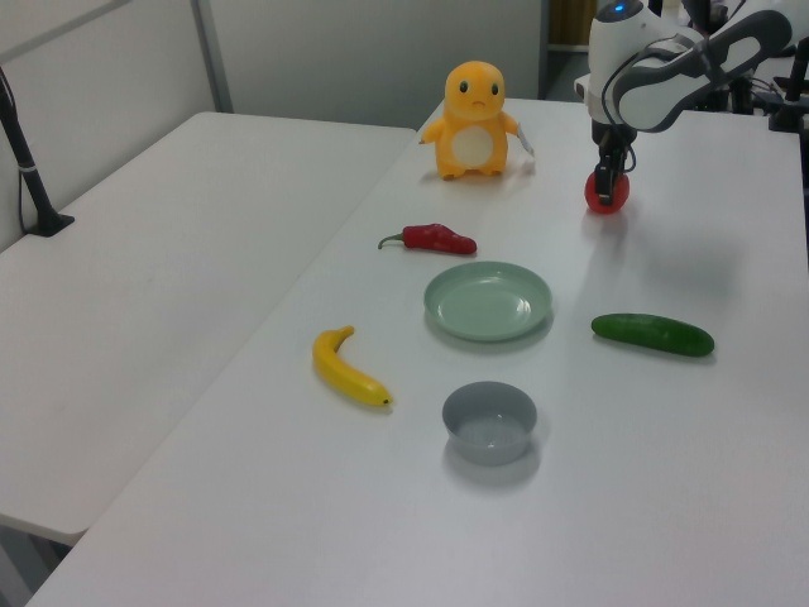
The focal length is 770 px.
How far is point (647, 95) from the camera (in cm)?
107.7
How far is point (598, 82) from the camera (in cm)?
121.2
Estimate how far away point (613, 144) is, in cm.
128.7
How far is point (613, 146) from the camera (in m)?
1.289
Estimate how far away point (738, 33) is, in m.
0.974
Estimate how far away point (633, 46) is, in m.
1.146
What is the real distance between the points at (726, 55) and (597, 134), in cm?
31.4
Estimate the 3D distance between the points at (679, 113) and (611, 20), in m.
0.179
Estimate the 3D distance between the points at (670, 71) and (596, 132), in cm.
25.2
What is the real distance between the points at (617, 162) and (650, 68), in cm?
25.9
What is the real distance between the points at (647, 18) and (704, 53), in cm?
15.4
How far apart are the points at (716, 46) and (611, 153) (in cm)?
31.9
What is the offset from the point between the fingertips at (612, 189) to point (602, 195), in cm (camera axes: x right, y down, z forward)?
-3.0, 1.8, -4.4
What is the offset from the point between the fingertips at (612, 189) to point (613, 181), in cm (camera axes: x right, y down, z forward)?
-1.6, -0.3, -6.9
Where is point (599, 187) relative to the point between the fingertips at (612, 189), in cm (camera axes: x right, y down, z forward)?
-4.1, 0.8, -7.1
